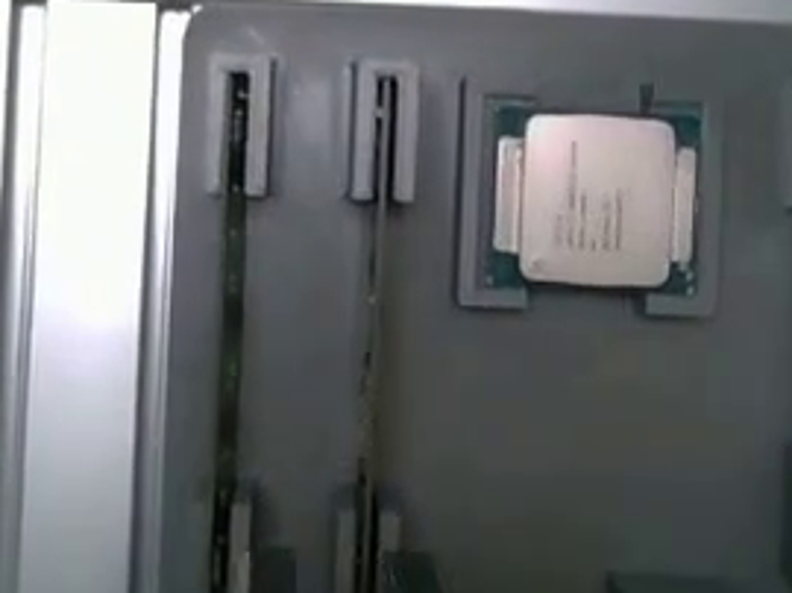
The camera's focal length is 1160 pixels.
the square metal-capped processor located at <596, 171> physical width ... 1.4 inches
